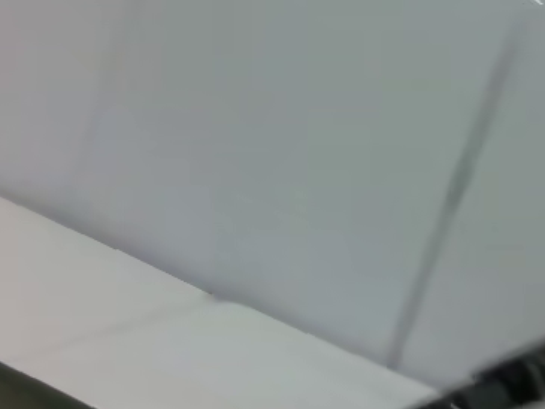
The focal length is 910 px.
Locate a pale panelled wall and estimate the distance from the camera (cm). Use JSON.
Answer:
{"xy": [279, 29], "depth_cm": 85.7}

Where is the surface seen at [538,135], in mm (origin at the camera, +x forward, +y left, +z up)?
(769, -226, 59)

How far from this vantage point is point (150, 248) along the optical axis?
922 mm

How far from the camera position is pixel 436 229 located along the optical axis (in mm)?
807

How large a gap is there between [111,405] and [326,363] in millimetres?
248

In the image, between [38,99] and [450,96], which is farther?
[38,99]

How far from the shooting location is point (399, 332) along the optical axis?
0.83 metres

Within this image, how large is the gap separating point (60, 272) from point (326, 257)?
0.24 meters

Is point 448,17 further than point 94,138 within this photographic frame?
No

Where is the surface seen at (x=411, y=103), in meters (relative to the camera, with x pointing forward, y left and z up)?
(0.810, -0.125, 0.091)

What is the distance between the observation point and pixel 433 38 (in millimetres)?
799

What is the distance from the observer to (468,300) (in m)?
0.80

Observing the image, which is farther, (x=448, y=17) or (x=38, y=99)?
(x=38, y=99)

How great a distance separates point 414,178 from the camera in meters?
0.81

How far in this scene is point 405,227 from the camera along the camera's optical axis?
81.8 centimetres

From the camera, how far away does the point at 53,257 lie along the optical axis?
84.4 cm

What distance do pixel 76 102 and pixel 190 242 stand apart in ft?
0.64

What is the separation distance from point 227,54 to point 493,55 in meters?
0.26
